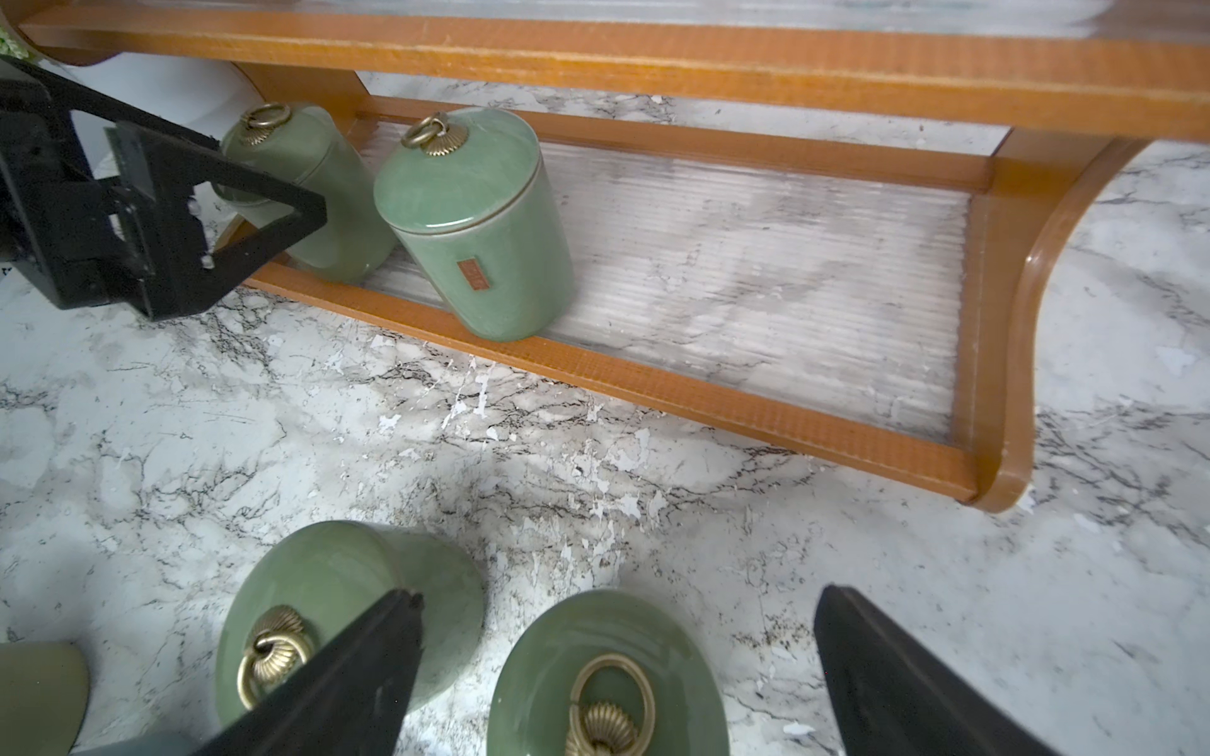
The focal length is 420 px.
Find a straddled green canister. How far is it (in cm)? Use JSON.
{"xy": [464, 198], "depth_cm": 17.8}
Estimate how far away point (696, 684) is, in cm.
13.5
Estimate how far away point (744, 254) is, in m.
0.27
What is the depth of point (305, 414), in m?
0.28
